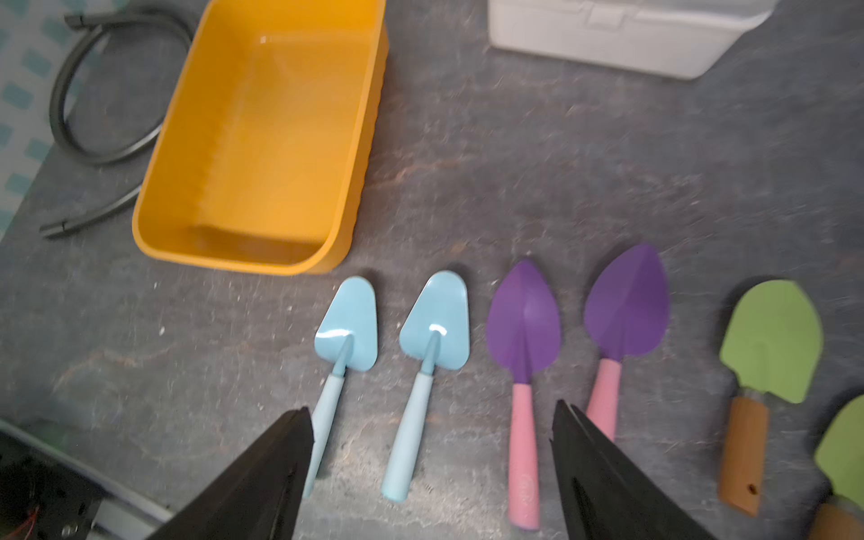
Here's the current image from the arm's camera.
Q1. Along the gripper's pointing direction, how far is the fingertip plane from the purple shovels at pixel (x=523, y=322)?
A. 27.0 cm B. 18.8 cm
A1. B

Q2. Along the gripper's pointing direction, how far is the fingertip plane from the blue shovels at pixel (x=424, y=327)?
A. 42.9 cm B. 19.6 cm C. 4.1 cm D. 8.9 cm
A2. B

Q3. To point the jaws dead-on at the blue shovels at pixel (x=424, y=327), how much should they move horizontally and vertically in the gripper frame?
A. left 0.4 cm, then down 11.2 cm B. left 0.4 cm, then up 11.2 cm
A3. A

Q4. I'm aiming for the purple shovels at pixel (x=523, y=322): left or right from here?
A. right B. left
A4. A

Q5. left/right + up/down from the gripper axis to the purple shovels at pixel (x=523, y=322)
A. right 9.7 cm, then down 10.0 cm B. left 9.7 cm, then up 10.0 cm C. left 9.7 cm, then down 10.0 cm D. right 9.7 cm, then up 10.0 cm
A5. A

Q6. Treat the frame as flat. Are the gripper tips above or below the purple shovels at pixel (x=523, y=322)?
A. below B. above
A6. A

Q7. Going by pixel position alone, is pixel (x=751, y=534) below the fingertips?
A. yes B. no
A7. A

